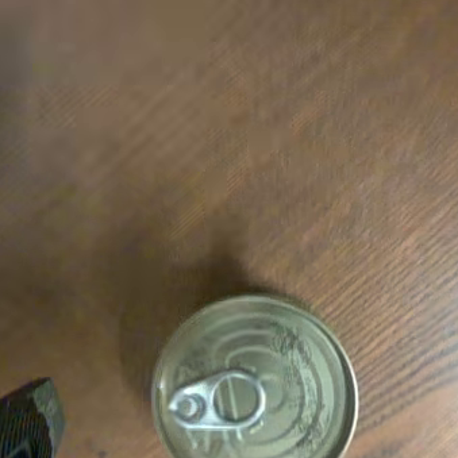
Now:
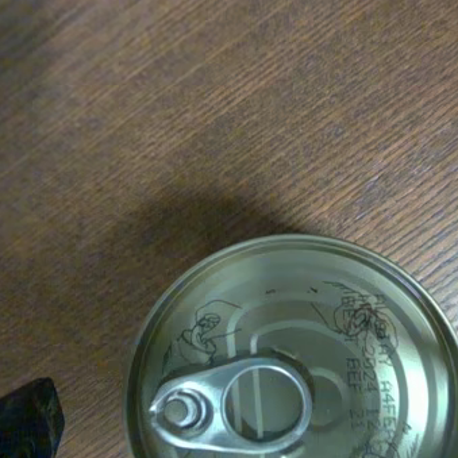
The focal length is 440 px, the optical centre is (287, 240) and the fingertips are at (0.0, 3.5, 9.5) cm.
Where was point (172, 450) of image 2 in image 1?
[185, 430]
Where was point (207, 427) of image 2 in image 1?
[204, 415]
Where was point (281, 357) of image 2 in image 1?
[244, 369]
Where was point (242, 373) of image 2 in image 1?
[221, 380]
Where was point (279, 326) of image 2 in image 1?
[241, 351]
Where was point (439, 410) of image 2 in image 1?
[341, 393]
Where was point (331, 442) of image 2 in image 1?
[278, 418]
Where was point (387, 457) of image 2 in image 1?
[312, 425]
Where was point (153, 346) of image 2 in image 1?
[168, 368]
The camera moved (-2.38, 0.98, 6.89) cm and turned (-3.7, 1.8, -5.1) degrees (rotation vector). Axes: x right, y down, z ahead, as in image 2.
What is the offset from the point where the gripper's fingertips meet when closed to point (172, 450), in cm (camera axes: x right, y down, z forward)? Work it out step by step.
Match in image 1: (185, 430)
Lens distortion: small
With the camera's turn undone = (185, 430) rotated by (3.7, -1.8, 5.1) degrees = (158, 388)
Parallax in y = 388 - 450 = -62 px
Pixels from centre = 388 - 240 = 148 px
Depth = (focal length * move down - pixels from centre * move ahead) / parallax = (440 * 0.98 - 148 * 6.89) / (-62) = (431.2 - 1019.72) / (-62) = -588.52 / (-62) = 9.5 cm
Right of the camera = (x - centre x) * depth / focal length = (172 - 287) * 9.5 / 440 = -2.5 cm
Down from the camera = (y - centre y) * depth / focal length = (450 - 240) * 9.5 / 440 = 4.5 cm
Offset = (right, down, depth) - fingertips = (-2.5, 4.5, 9.5) - (0.0, 3.5, 9.5) = (-2.5, 1.0, 0.0) cm
Between the fingers? maybe
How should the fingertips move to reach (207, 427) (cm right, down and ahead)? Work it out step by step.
Match in image 1: (204, 415)
Lens distortion: small
With the camera's turn undone = (204, 415) rotated by (3.7, -1.8, 5.1) degrees = (178, 376)
Parallax in y = 376 - 427 = -51 px
Pixels from centre = 376 - 240 = 136 px
Depth = (focal length * move down - pixels from centre * move ahead) / parallax = (440 * 0.98 - 136 * 6.89) / (-51) = (431.2 - 937.04) / (-51) = -505.84 / (-51) = 9.9 cm
Right of the camera = (x - centre x) * depth / focal length = (207 - 287) * 9.9 / 440 = -1.8 cm
Down from the camera = (y - centre y) * depth / focal length = (427 - 240) * 9.9 / 440 = 4.2 cm
Offset = (right, down, depth) - fingertips = (-1.8, 4.2, 9.9) - (0.0, 3.5, 9.5) = (-1.8, 0.7, 0.4) cm
Between the fingers? yes
